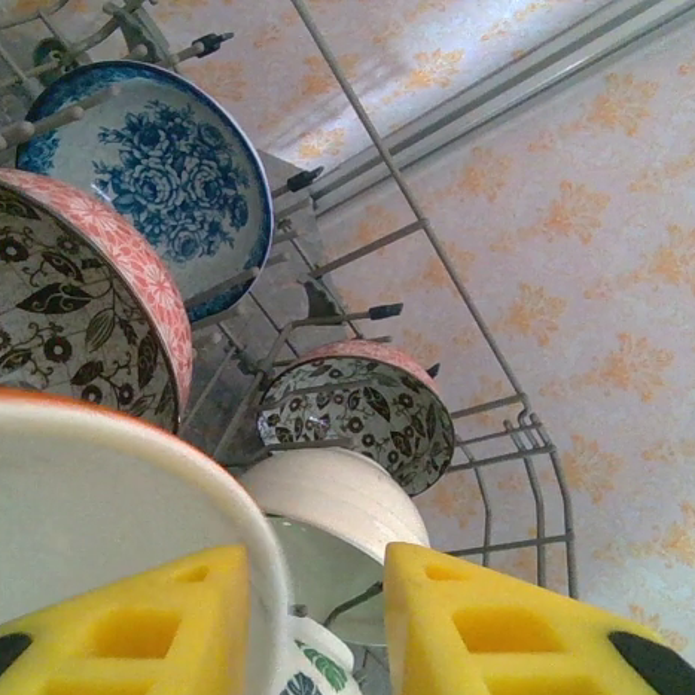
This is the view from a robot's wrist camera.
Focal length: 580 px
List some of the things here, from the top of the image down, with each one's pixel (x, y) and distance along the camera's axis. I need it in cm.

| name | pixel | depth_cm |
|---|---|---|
| blue floral bowl | [164, 154] | 28.6 |
| black floral patterned bowl | [371, 395] | 36.9 |
| white bowl | [335, 514] | 24.0 |

